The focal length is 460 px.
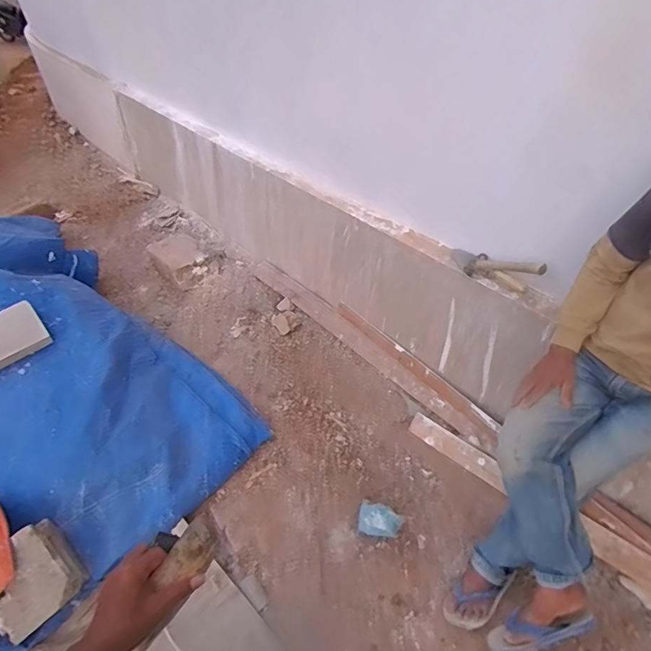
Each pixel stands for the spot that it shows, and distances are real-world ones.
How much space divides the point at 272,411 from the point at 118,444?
63.9 cm

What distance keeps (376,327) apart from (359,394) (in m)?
0.353

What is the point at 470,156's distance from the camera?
1.760 m

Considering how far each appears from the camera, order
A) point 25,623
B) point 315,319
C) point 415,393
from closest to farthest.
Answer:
point 25,623 → point 415,393 → point 315,319

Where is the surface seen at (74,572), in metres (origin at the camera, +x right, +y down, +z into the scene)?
(-0.862, 0.846, 1.595)

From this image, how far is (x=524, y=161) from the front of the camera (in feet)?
5.173

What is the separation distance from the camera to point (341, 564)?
149.6cm

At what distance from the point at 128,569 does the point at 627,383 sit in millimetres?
1092

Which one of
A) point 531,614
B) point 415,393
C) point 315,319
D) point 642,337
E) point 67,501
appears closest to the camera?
point 642,337

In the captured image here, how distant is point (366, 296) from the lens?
89.30 inches

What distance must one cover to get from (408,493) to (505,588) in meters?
0.416

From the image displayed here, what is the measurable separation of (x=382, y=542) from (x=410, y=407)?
2.089ft

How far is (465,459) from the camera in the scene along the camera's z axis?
1753 mm

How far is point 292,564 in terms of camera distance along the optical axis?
4.998 ft

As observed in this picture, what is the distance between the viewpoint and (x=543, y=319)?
1.464 m

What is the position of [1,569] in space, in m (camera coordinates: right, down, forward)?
(-1.012, 0.763, 1.450)

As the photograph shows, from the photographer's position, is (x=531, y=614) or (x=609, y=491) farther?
(x=609, y=491)

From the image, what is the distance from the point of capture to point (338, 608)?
1381mm

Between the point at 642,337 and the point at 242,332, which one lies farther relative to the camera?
the point at 242,332

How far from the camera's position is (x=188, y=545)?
60.5 cm

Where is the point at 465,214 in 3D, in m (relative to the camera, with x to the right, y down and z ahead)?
(0.558, -0.444, 1.849)

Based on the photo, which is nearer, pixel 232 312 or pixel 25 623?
pixel 25 623

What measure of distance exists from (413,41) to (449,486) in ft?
5.323
